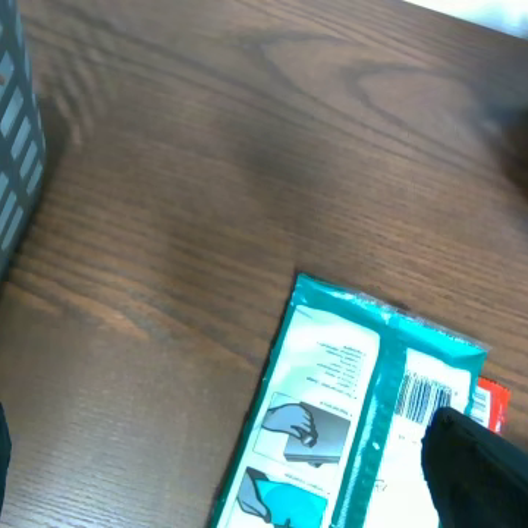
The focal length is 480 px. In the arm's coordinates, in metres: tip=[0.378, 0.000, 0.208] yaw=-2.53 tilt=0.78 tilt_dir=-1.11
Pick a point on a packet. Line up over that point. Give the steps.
Packet: pixel (368, 367)
Spot straight below the gripper: (172, 424)
Offset right in the image ≈ 0.124 m
Offset up in the image ≈ 0.035 m
Image right, in the arm's axes = (cos(yaw), sin(yaw)) = (cos(-2.53), sin(-2.53)) = (-0.819, -0.574)
Image up, in the arm's axes = (-sin(yaw), cos(yaw)) = (0.574, -0.819)
Move = offset right × image right + offset up × image up = 0.124 × (-0.819, -0.574) + 0.035 × (0.574, -0.819) = (-0.081, -0.100) m
Target = tip + move = (0.378, 0.000) + (-0.081, -0.100) = (0.297, -0.100) m
Length of the move = √((-0.081)² + (-0.100)²) = 0.129 m
Lined up before the move (within 0.02 m)? 0.129 ≥ 0.02, so no
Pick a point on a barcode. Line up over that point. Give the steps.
Barcode: pixel (423, 393)
Spot straight below the gripper: (172, 424)
Offset right in the image ≈ 0.159 m
Offset up in the image ≈ 0.019 m
Image right, in the arm's axes = (cos(yaw), sin(yaw)) = (cos(-2.53), sin(-2.53)) = (-0.819, -0.574)
Image up, in the arm's axes = (-sin(yaw), cos(yaw)) = (0.574, -0.819)
Move = offset right × image right + offset up × image up = 0.159 × (-0.819, -0.574) + 0.019 × (0.574, -0.819) = (-0.119, -0.107) m
Target = tip + move = (0.378, 0.000) + (-0.119, -0.107) = (0.259, -0.107) m
Length of the move = √((-0.119)² + (-0.107)²) = 0.160 m
Lined up before the move (within 0.02 m)? 0.160 ≥ 0.02, so no
